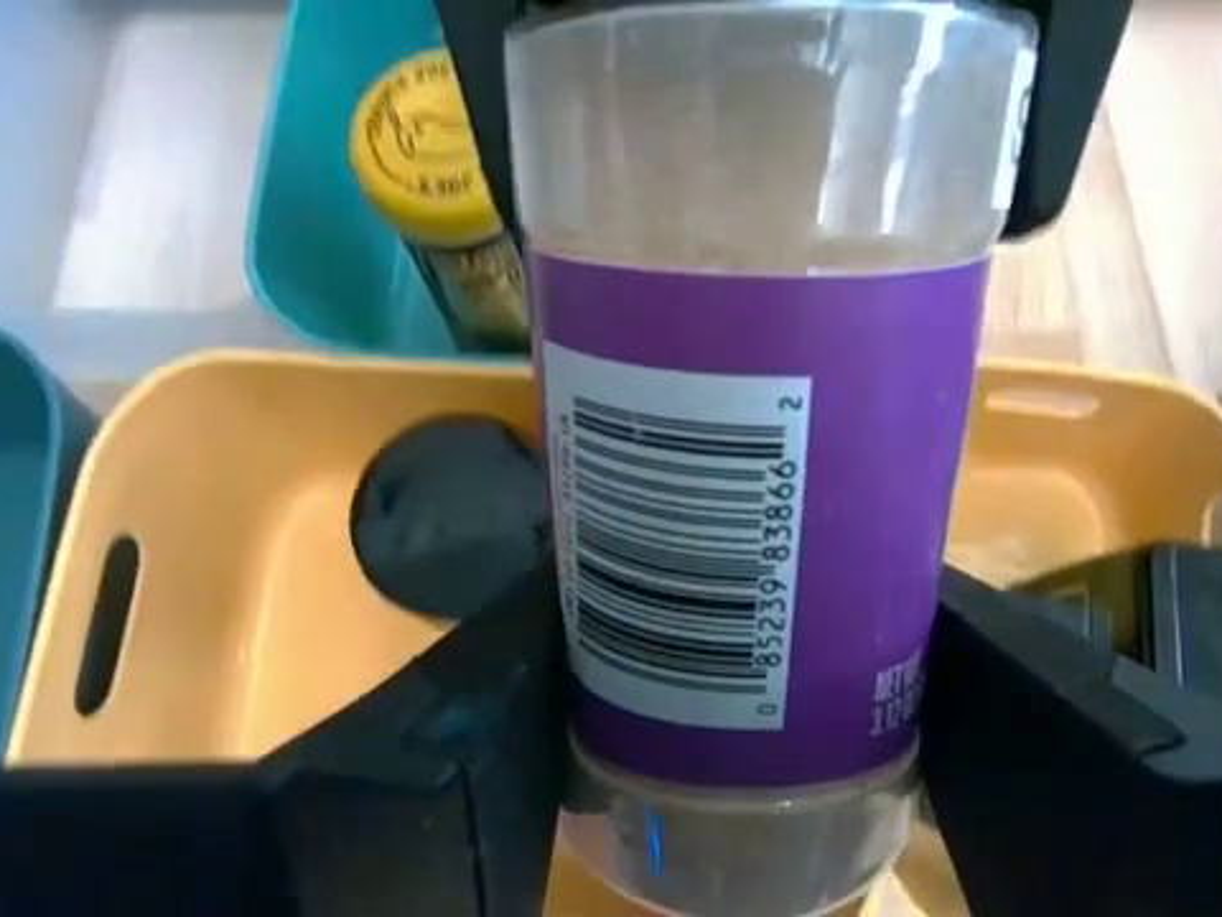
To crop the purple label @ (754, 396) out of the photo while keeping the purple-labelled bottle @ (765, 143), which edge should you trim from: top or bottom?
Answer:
Bottom
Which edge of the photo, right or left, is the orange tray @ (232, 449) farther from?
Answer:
Right
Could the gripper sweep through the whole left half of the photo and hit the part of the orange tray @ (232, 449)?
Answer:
Yes
